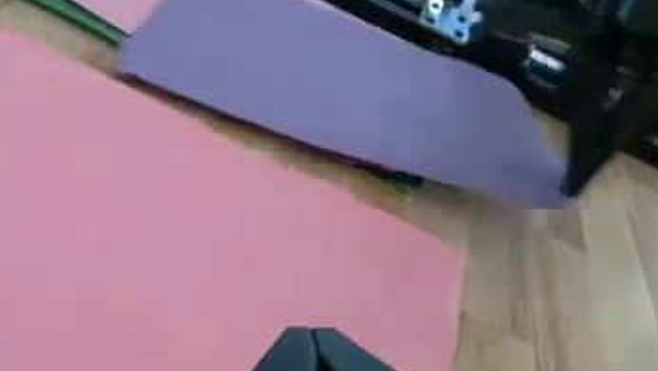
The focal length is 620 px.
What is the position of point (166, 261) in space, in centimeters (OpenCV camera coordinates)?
(-7.3, 3.4, 26.9)

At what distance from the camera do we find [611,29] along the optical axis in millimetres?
375

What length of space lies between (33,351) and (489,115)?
42.1cm

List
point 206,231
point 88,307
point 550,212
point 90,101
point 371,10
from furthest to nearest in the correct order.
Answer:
1. point 371,10
2. point 550,212
3. point 90,101
4. point 206,231
5. point 88,307

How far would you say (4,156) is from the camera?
0.278 m

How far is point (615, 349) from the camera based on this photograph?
362mm

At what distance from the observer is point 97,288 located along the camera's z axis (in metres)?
0.242

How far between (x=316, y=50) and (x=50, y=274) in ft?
1.036

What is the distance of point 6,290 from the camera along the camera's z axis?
223mm

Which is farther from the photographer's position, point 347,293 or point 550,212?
point 550,212

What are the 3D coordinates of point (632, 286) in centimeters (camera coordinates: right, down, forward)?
(20.0, 6.8, 42.6)

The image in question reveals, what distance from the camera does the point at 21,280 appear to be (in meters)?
0.230

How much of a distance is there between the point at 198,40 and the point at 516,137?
0.855 ft

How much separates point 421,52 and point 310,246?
0.320 m

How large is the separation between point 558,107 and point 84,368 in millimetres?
524

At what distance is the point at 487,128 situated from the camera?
51.2 cm

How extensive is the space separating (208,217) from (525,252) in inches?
8.36

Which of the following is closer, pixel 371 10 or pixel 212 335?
pixel 212 335

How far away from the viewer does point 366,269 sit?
0.324 metres

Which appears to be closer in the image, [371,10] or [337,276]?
[337,276]

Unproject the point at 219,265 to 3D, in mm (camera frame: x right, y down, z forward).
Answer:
(-51, 37, 282)

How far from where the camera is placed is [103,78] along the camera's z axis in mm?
360

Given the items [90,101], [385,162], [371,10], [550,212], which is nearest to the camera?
[90,101]
